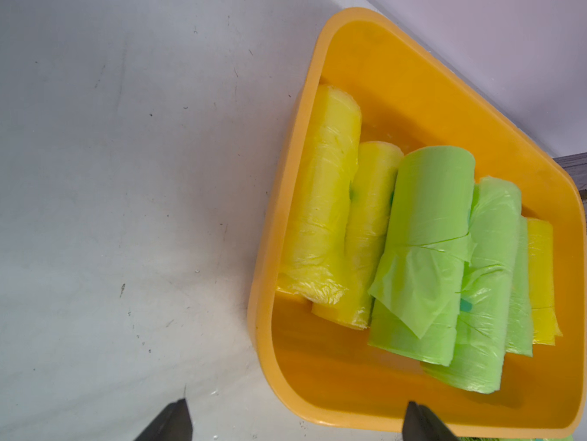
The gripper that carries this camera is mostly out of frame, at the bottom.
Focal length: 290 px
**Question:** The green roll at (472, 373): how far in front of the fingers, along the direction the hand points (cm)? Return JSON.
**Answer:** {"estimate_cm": 7.3}

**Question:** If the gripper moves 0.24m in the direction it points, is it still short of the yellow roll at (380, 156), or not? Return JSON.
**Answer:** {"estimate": false}

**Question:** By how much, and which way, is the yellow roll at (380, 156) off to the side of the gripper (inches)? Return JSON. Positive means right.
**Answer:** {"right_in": 2.1}

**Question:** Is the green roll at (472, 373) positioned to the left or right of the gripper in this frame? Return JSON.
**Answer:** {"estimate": "right"}

